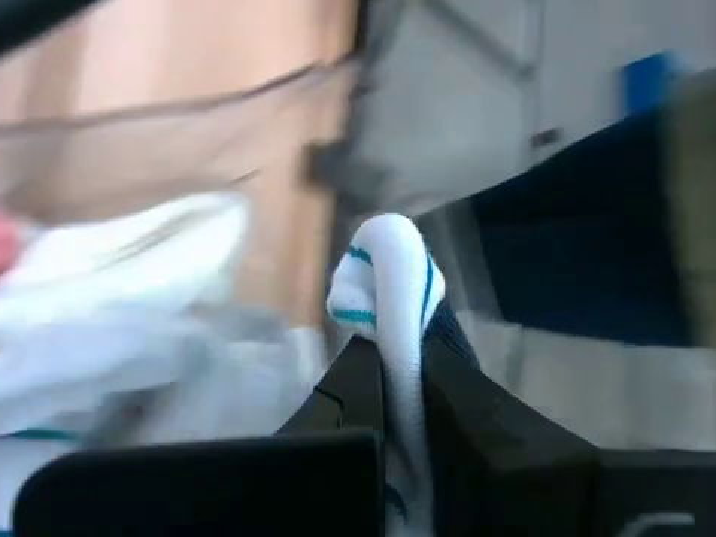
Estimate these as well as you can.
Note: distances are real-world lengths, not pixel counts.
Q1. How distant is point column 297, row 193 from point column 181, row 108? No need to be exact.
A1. About 7 cm

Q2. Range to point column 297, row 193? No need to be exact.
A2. About 27 cm

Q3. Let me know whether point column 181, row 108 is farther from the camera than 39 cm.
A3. No

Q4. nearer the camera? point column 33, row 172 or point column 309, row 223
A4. Point column 33, row 172

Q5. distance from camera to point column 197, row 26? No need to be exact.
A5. About 24 cm

